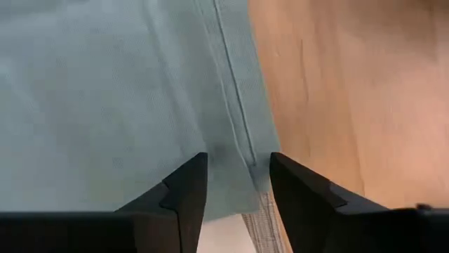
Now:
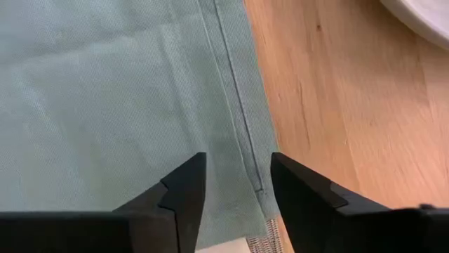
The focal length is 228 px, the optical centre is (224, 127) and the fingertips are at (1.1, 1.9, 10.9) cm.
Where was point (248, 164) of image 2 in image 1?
[241, 140]
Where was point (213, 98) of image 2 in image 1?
[203, 71]
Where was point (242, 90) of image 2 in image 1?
[235, 62]
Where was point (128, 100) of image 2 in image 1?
[112, 70]
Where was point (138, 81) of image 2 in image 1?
[120, 47]
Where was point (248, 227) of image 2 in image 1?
[242, 203]
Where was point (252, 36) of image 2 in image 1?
out of view
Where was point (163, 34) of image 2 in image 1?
out of view
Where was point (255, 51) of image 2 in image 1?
[249, 14]
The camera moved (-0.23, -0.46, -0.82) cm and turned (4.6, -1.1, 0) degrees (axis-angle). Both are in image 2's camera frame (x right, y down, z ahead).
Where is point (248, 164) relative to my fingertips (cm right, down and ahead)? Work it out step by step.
Same point in image 1: (241, 140)
Lens distortion: small
Without the rotation = (241, 140) rotated by (-4.6, 1.1, 0) degrees = (246, 159)
Disparity in y = 159 - 164 = -5 px, too small to triangulate
Depth by eye: about 12.7 cm
Right of the camera = (x - centre x) * depth / focal length = (248 - 224) * 12.7 / 228 = 1.3 cm
Down from the camera = (y - centre y) * depth / focal length = (164 - 127) * 12.7 / 228 = 2.1 cm
From the fingertips = (right, down, depth) - fingertips = (1.3, 2.1, 12.7) - (1.1, 1.9, 10.9) = (0.2, 0.2, 1.8) cm
Would the fingertips close on that exact spot? no
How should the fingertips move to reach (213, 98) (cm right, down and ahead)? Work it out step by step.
Same point in image 1: (203, 71)
Lens distortion: small
Without the rotation = (203, 71) rotated by (-4.6, 1.1, 0) degrees = (208, 90)
Disparity in y = 90 - 98 = -8 px, too small to triangulate
Depth by eye: about 12.4 cm
Right of the camera = (x - centre x) * depth / focal length = (213 - 224) * 12.4 / 228 = -0.6 cm
Down from the camera = (y - centre y) * depth / focal length = (98 - 127) * 12.4 / 228 = -1.6 cm
From the fingertips = (right, down, depth) - fingertips = (-0.6, -1.6, 12.4) - (1.1, 1.9, 10.9) = (-1.7, -3.5, 1.5) cm
Would the fingertips close on that exact spot? no
